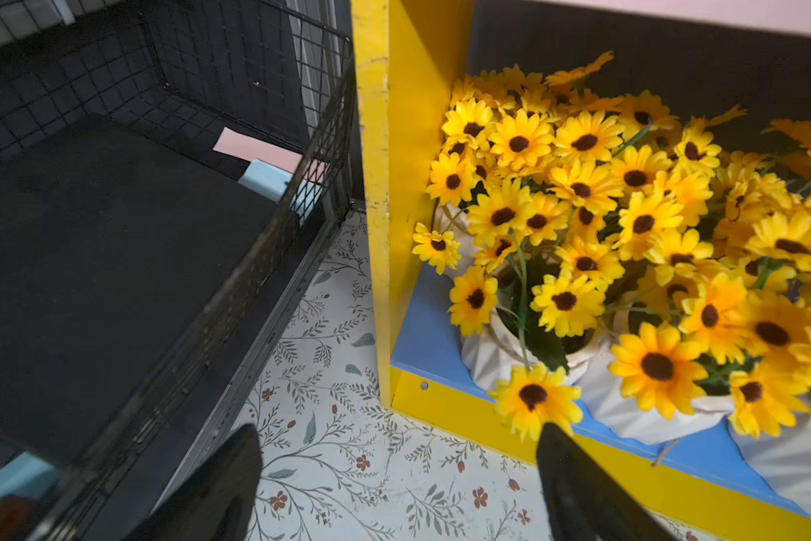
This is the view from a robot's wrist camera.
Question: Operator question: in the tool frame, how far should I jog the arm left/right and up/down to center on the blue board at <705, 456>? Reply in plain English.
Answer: The alignment correction needed for the blue board at <705, 456> in the tool frame is 229 mm to the right and 150 mm down.

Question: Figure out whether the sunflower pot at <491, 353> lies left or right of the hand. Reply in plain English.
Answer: To center on the sunflower pot at <491, 353>, the arm must translate right.

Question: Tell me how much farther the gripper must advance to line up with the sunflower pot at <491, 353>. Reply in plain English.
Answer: Only counting the approach direction, the sunflower pot at <491, 353> is forward of the fingertip plane by 117 mm.

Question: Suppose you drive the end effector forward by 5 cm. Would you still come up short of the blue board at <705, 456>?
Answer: yes

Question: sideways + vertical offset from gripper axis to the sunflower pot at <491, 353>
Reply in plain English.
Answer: In the gripper frame, pointing the fingers straight at the sunflower pot at <491, 353> calls for a shift of 67 mm to the right and 79 mm down.

